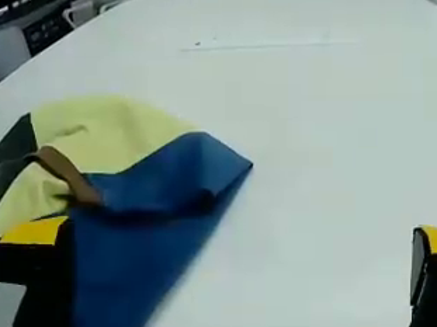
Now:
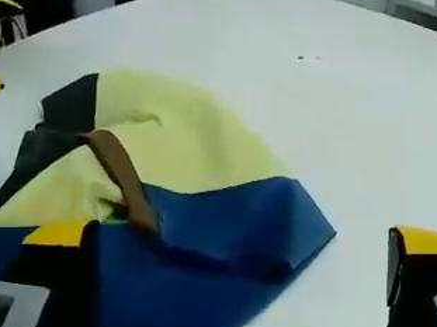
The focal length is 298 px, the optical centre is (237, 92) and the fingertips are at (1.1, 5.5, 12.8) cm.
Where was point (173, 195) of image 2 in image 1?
[111, 176]
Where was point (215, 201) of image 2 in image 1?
[142, 167]
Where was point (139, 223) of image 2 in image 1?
[87, 203]
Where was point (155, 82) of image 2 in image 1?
[75, 102]
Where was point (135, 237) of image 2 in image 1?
[88, 214]
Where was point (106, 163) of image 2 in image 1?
[51, 168]
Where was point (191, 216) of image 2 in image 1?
[127, 185]
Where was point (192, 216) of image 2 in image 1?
[128, 185]
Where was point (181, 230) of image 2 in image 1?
[122, 198]
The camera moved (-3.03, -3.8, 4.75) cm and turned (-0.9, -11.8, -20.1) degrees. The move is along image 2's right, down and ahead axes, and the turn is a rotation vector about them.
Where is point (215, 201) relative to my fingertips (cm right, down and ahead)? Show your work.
Same point in image 1: (142, 167)
Lens distortion: small
With the camera's turn undone = (142, 167) rotated by (0.9, 11.8, 20.1) degrees = (187, 134)
Shift in y = 134 - 201 = -67 px
Pixels from centre = 134 - 92 = 42 px
Depth = (focal length * move down - pixels from centre * move ahead) / shift = (298 * (-3.8) - 42 * 4.75) / (-67) = (-1132.4 - 199.5) / (-67) = -1331.9 / (-67) = 19.9 cm
Right of the camera: about -1.6 cm
Down from the camera: about 7.7 cm
Offset = (right, down, depth) - fingertips = (-1.6, 7.7, 19.9) - (1.1, 5.5, 12.8) = (-2.7, 2.2, 7.1) cm
Between the fingers? no
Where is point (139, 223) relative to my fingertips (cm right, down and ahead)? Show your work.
Same point in image 1: (87, 203)
Lens distortion: too large to triangulate
Depth by eye: about 15.8 cm
Right of the camera: about -5.8 cm
Down from the camera: about 7.8 cm
Offset = (right, down, depth) - fingertips = (-5.8, 7.8, 15.8) - (1.1, 5.5, 12.8) = (-6.9, 2.3, 3.0) cm
Between the fingers? no
